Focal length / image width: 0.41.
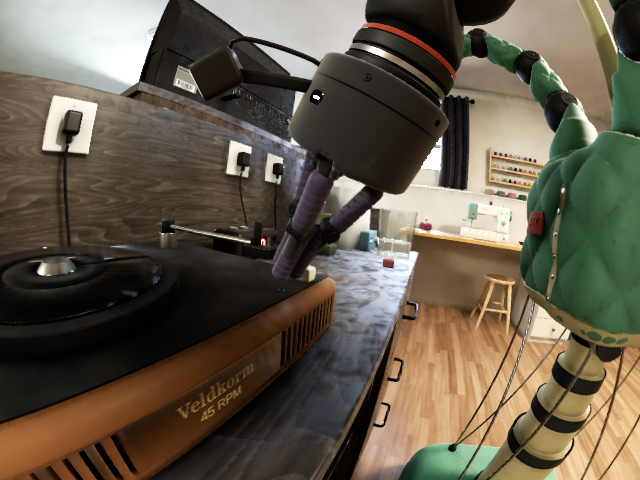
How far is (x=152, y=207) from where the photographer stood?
1.381 feet

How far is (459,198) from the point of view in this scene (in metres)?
2.264

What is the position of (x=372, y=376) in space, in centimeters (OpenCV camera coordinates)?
(4.6, 11.9, 20.2)

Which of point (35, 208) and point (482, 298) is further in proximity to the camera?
point (482, 298)

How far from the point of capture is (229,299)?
0.542ft

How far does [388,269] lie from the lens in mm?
596

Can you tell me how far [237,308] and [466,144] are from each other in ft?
8.864

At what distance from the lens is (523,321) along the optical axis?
1.717m

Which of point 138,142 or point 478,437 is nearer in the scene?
point 138,142

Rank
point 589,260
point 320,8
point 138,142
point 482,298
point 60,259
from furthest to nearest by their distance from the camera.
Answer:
1. point 482,298
2. point 320,8
3. point 138,142
4. point 589,260
5. point 60,259

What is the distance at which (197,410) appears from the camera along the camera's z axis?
94 millimetres

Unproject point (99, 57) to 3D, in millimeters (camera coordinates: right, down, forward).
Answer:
(-2341, -1937, 1544)

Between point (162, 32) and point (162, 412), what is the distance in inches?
39.71

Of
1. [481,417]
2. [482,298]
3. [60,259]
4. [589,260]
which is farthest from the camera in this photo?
[482,298]

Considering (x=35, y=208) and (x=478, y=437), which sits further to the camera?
(x=478, y=437)

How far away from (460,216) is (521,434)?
2268 mm

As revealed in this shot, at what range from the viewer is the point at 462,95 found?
7.200ft

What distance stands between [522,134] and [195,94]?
9.482 ft

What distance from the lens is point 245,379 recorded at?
12.9 centimetres

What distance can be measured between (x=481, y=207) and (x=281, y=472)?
2.249 m

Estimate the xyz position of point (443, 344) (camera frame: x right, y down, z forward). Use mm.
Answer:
(879, 743, 1605)

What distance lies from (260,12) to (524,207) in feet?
9.482

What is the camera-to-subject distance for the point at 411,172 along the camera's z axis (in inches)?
5.08
